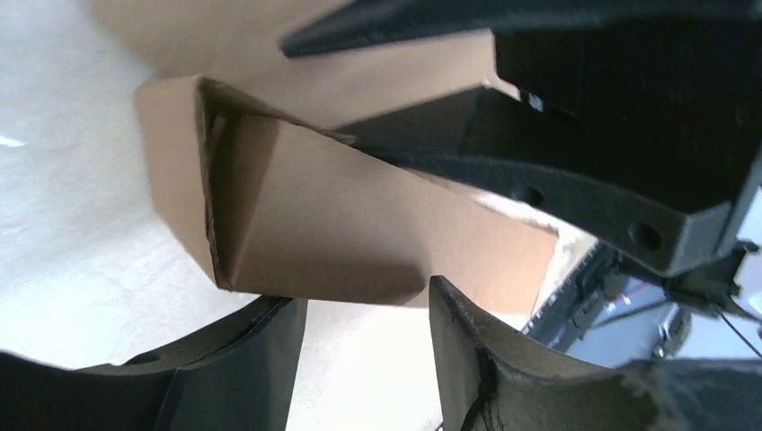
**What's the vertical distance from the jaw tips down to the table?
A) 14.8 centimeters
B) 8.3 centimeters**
B)

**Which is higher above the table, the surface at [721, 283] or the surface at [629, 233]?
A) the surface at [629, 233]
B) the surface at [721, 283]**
A)

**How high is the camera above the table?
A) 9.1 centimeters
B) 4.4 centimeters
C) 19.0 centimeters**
C)

